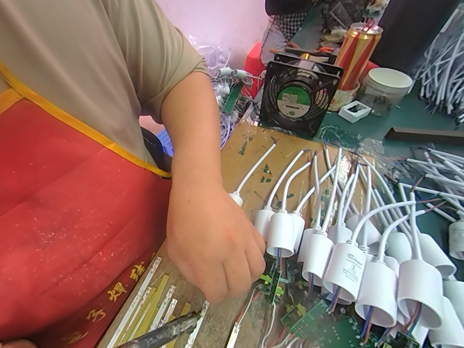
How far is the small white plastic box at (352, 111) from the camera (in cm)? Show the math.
Edges: (337, 113), (371, 108)
Physical size ≈ 7.5 cm
Apparent size = √((371 - 337)² + (113 - 108)²) = 34 px
Focal length ≈ 200 px
Distance = focal length · physical size / apparent size = 200 · 7.5 / 34 = 44.1 cm
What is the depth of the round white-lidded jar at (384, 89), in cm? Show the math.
Edges: (405, 73), (371, 114)
Physical size ≈ 11.7 cm
Apparent size = √((405 - 371)² + (114 - 73)²) = 53 px
Distance = focal length · physical size / apparent size = 200 · 11.7 / 53 = 44.2 cm
